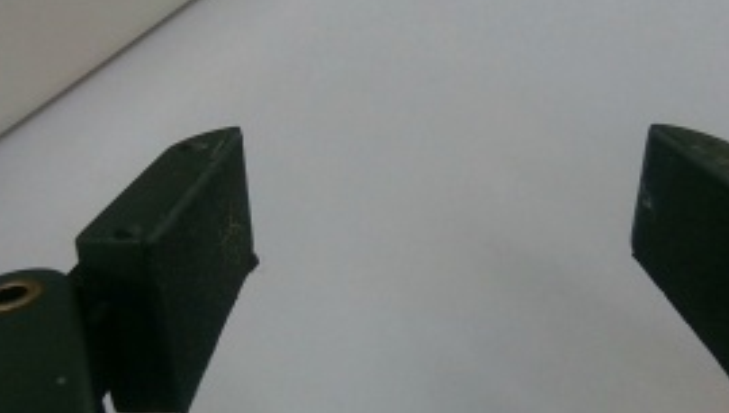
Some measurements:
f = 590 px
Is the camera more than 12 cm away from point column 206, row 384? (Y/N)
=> Y
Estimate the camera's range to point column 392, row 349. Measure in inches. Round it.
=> Approx. 8 in
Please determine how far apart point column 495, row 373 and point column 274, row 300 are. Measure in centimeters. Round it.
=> Approx. 9 cm
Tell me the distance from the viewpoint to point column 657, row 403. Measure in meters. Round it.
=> Approx. 0.17 m
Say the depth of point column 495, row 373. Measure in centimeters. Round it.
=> Approx. 18 cm
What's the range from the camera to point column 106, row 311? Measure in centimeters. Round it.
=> Approx. 7 cm
